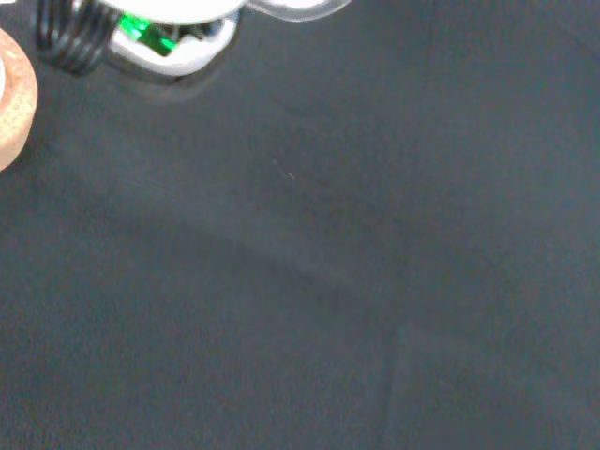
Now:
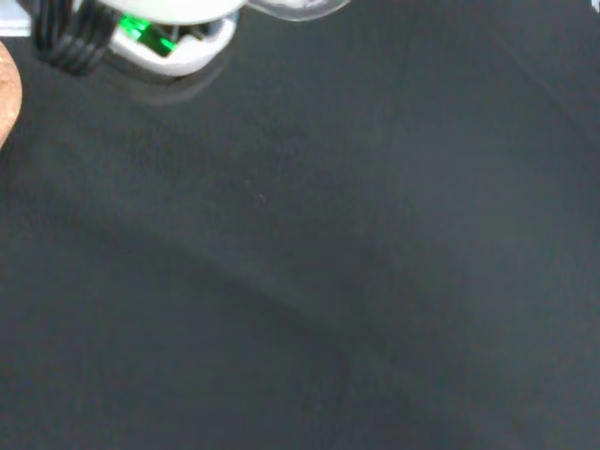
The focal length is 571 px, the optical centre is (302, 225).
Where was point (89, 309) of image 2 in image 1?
[124, 299]
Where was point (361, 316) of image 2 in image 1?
[404, 290]
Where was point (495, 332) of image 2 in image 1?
[551, 298]
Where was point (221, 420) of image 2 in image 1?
[267, 402]
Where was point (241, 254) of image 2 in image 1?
[273, 235]
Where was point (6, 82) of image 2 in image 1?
[20, 78]
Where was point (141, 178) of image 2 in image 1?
[165, 166]
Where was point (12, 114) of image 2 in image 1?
[30, 108]
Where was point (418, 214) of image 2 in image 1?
[457, 181]
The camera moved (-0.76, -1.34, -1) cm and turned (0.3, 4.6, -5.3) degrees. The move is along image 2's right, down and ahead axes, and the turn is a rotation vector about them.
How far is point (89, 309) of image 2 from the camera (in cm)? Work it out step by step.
Match in image 1: (124, 299)
Lens distortion: small
Without the rotation = (124, 299) rotated by (-0.3, -4.6, 5.3) degrees = (66, 285)
Disparity in y = 285 - 309 = -24 px
Pixels from centre = 285 - 225 = 60 px
Depth = (focal length * move down - pixels from centre * move ahead) / disparity = (571 * (-1.34) - 60 * (-1)) / (-24) = (-765.14 - (-60)) / (-24) = -705.14 / (-24) = 29.4 cm
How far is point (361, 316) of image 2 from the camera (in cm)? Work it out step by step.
Match in image 1: (404, 290)
Lens distortion: small
Without the rotation = (404, 290) rotated by (-0.3, -4.6, 5.3) degrees = (351, 299)
Disparity in y = 299 - 316 = -17 px
Pixels from centre = 299 - 225 = 74 px
Depth = (focal length * move down - pixels from centre * move ahead) / disparity = (571 * (-1.34) - 74 * (-1)) / (-17) = (-765.14 - (-74)) / (-17) = -691.14 / (-17) = 40.7 cm
